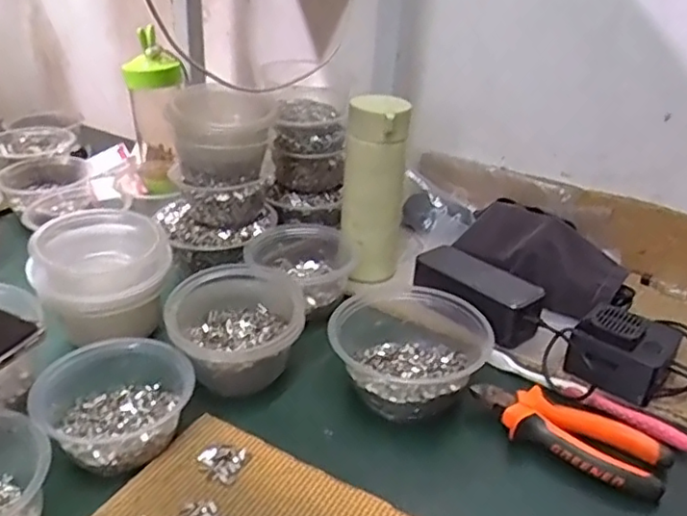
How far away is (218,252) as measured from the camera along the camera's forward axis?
64.7 centimetres

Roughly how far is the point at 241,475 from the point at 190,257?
0.275 meters

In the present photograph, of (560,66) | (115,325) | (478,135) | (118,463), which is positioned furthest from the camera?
(478,135)

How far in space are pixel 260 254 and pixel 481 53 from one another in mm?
373

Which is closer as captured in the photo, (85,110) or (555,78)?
(555,78)

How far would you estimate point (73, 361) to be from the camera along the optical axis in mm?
478

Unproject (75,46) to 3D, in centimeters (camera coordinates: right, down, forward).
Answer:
(-50.2, -39.6, 116.7)

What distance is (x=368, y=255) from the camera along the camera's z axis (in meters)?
0.690

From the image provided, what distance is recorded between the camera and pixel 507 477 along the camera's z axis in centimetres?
49.5

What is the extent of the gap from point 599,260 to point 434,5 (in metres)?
0.379

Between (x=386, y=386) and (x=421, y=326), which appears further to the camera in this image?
(x=421, y=326)

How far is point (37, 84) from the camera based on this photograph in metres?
1.280

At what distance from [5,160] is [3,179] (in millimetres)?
29

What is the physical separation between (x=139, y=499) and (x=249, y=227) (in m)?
0.310

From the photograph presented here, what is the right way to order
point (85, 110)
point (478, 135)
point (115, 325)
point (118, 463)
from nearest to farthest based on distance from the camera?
1. point (118, 463)
2. point (115, 325)
3. point (478, 135)
4. point (85, 110)

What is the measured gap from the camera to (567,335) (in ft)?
1.813

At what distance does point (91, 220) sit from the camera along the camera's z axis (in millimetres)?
600

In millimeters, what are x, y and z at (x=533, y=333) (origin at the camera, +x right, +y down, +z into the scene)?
(188, 75, 617)

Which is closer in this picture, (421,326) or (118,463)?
(118,463)

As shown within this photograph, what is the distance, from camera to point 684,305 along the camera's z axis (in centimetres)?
67.4

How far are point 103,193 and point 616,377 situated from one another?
65.6 centimetres

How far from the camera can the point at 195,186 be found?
64.5cm

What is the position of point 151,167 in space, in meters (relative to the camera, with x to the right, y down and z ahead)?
(-0.270, -0.127, 0.877)
